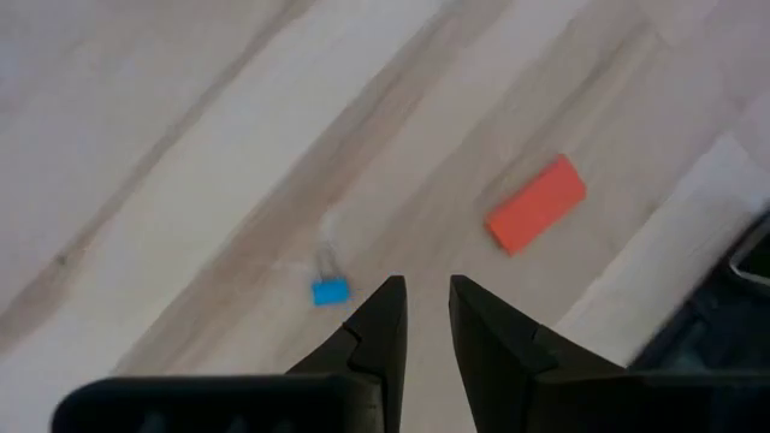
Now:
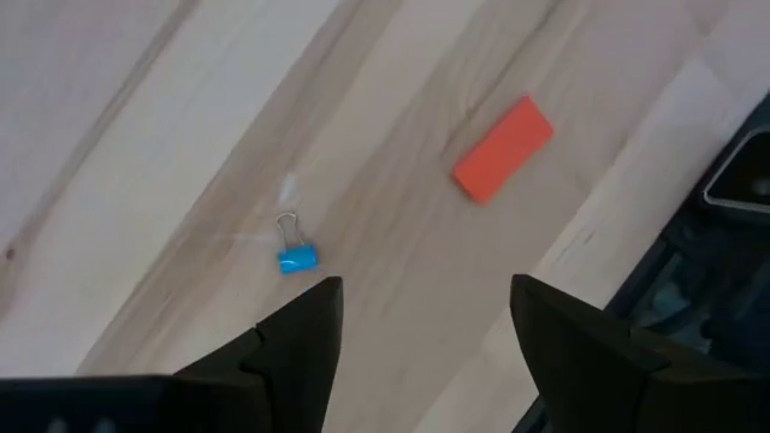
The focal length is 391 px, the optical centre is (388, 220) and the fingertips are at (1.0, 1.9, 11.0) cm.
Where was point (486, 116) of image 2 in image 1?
[525, 170]
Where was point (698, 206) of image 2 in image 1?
[729, 278]
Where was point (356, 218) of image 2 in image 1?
[390, 257]
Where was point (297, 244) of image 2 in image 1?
[332, 276]
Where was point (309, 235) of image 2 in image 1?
[344, 269]
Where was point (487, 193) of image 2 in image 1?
[519, 244]
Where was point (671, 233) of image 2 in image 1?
[698, 301]
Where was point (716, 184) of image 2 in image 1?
[747, 259]
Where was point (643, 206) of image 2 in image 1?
[669, 270]
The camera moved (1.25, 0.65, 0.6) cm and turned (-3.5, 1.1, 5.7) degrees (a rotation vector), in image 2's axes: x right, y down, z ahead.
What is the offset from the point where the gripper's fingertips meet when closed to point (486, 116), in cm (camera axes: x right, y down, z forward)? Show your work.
In image 1: (525, 170)
Lens distortion: small
Without the rotation = (525, 170) rotated by (3.5, -1.1, -5.7) degrees = (511, 133)
Parallax in x = 511 − 486 = 25 px
Pixels from centre = 511 − 388 = 123 px
Depth = (focal length × move right − pixels from centre × move ahead) ÷ parallax = (391 × 1.25 − 123 × 0.6) ÷ 25 = (488.75 − 73.8) ÷ 25 = 414.95 ÷ 25 = 16.6 cm
Right of the camera = (x − centre x) × depth ÷ focal length = (486 − 388) × 16.6 ÷ 391 = 4.2 cm
Down from the camera = (y − centre y) × depth ÷ focal length = (116 − 220) × 16.6 ÷ 391 = -4.4 cm
From the fingertips = (right, down, depth) − fingertips = (4.2, -4.4, 16.6) − (1.0, 1.9, 11.0) = (3.2, -6.3, 5.6) cm
Between the fingers? no
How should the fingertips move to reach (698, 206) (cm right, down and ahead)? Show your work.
In image 1: (729, 278)
Lens distortion: small, but the shift is too small to rely on once the turn is undone
Estimated depth ≈ 18.0 cm
Right of the camera ≈ 14.5 cm
Down from the camera ≈ -0.7 cm
From the fingertips = (right, down, depth) − fingertips = (14.5, -0.7, 18.0) − (1.0, 1.9, 11.0) = (13.5, -2.6, 7.0) cm
Between the fingers? no
